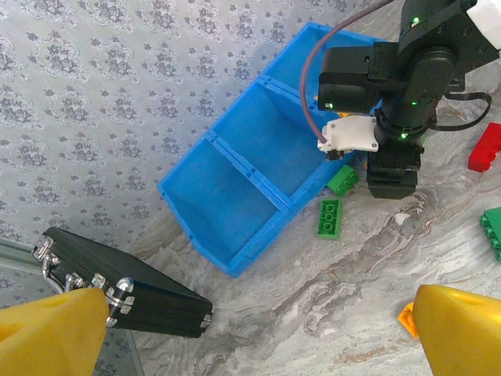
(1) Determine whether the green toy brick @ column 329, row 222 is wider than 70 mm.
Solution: no
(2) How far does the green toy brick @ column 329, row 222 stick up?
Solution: It stands 22 mm high.
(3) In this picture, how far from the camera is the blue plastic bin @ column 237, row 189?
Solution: 660 mm.
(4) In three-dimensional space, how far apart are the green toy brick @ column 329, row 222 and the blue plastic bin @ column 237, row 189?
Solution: roughly 230 mm
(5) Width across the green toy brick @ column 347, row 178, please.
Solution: Best guess: 48 mm.
